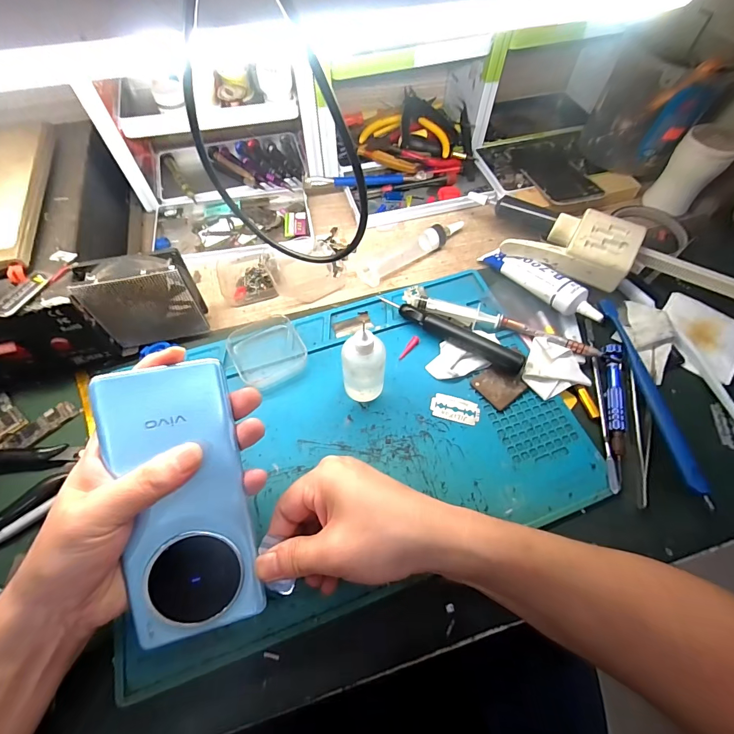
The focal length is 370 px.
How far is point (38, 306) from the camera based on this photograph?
0.280m

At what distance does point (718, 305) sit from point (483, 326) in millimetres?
246

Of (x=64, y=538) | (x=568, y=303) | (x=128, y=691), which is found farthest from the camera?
(x=568, y=303)

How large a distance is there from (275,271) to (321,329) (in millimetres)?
88

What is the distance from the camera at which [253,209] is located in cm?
46.1

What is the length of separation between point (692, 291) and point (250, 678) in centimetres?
53.2

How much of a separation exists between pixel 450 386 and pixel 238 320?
0.224 m

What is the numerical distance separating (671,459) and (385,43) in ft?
1.530

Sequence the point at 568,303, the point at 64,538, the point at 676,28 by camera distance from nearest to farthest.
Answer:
the point at 64,538, the point at 568,303, the point at 676,28

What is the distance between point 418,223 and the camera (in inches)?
17.97

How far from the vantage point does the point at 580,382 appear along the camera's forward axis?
1.099 feet

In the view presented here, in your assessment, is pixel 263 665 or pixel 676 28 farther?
pixel 676 28

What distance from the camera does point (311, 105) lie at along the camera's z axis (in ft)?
1.339

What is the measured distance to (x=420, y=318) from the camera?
1.165ft

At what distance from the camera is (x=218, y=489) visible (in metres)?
0.236

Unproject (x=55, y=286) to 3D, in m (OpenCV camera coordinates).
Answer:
(-0.242, -0.063, 0.290)

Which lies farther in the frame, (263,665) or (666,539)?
(666,539)

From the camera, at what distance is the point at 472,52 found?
0.410 m

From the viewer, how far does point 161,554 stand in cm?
22.5

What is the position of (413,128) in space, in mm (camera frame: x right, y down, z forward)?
(63, -321, 502)

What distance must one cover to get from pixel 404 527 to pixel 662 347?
0.320m

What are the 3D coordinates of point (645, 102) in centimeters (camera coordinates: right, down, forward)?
(30.6, -29.0, 41.0)
